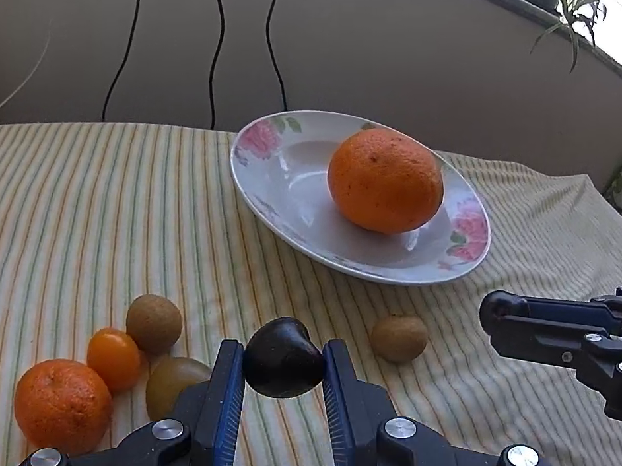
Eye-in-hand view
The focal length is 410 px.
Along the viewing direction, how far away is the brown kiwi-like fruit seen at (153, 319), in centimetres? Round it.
17
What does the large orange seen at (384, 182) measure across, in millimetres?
70
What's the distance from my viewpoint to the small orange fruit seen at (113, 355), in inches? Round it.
6
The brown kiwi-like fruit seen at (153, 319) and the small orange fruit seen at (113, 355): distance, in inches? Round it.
1
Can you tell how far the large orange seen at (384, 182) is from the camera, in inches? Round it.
9
